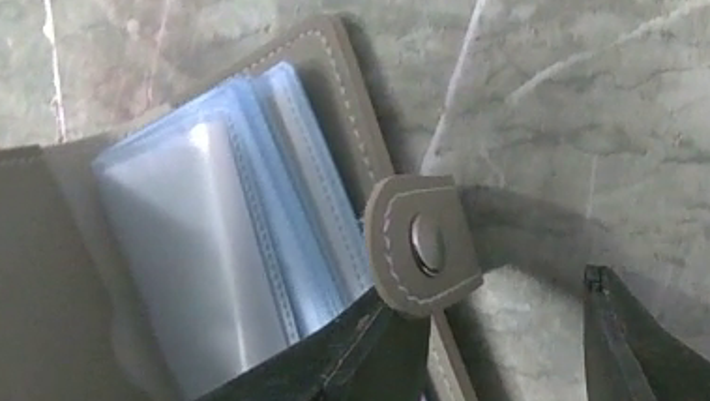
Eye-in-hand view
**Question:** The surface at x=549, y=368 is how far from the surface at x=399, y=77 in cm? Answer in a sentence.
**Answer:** It comes to 6.6 cm.

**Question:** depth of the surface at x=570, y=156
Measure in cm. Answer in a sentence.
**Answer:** It's roughly 14.5 cm from the lens.

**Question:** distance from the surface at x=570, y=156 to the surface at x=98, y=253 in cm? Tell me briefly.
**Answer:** Close to 10.3 cm.

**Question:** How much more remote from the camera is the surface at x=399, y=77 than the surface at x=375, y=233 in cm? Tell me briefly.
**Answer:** 3.8 cm behind.

